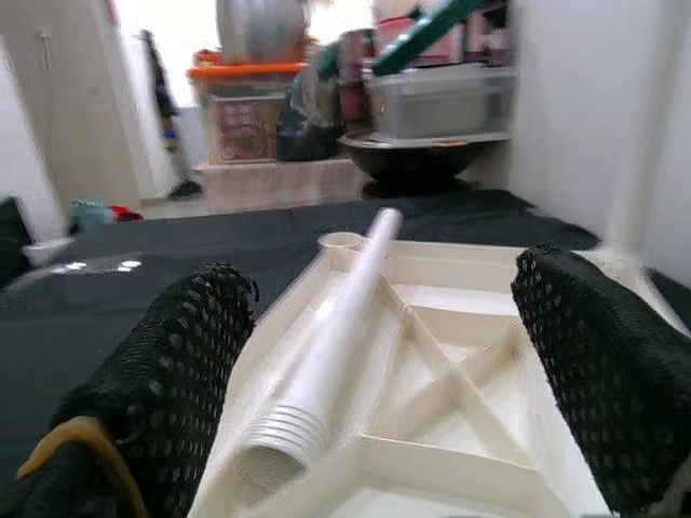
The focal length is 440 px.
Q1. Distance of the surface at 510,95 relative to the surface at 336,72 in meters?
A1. 0.568 m

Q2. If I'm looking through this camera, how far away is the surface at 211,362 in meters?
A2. 0.080 m

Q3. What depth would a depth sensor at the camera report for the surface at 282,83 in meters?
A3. 1.214 m

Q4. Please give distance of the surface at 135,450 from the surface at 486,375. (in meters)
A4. 0.306 m

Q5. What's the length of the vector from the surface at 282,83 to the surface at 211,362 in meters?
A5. 1.248 m

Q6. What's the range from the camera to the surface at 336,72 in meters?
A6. 1.259 m

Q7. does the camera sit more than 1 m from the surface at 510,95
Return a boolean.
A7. False

